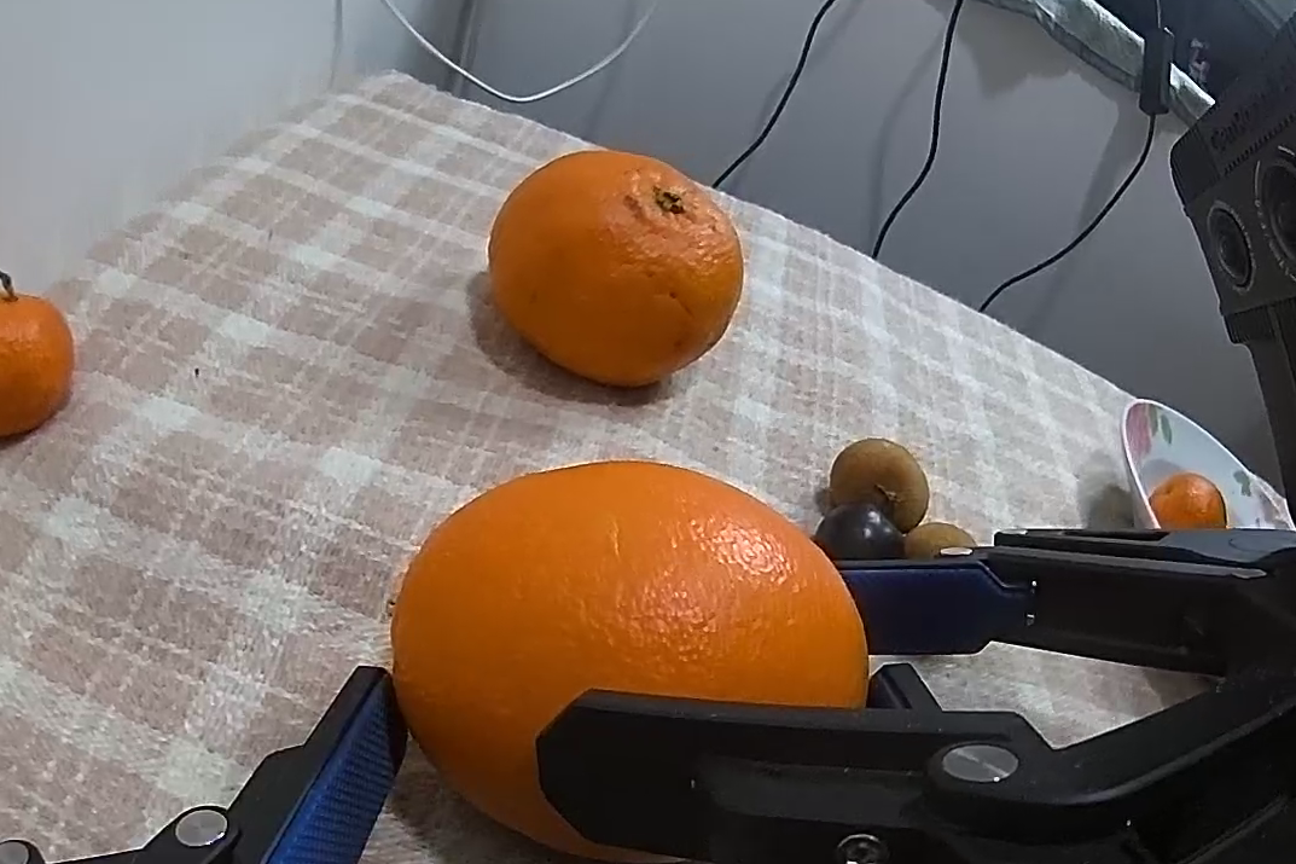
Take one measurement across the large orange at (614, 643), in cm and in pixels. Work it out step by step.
Real span: about 6.4 cm
Opposite edges: (445, 780), (777, 512)
Span in the image = sqrt((777 - 445)^2 + (780 - 512)^2) = 427 px
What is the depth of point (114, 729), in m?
0.102
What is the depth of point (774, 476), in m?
0.212
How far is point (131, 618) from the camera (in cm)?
11.7
